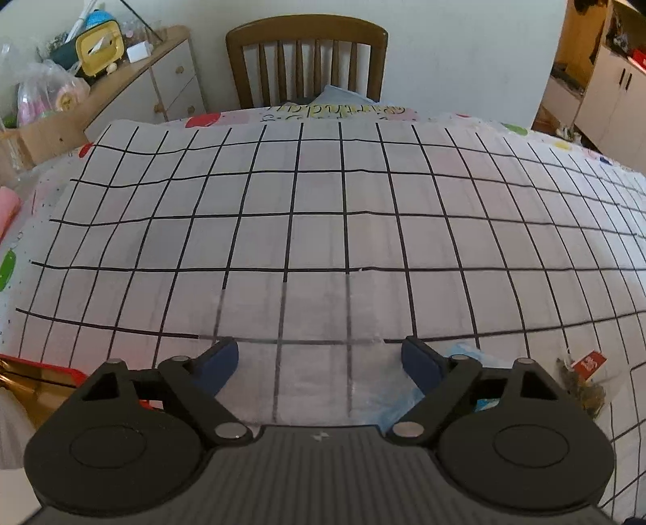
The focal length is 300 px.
What's the camera depth reading for the spot at (207, 130)? (in cm) A rough figure will do. Answer: I'd say 29 centimeters.
Compared with the spot at (419, 110), is the spot at (122, 359) farther from the camera? Yes or no? Answer: no
Tell me how far into the scene the grid cloth @ (323, 242) sits, measured from the camera. (in cm) A rough figure will do. If something is missing from the image, reply "unknown". Answer: Depth: 20 centimeters.
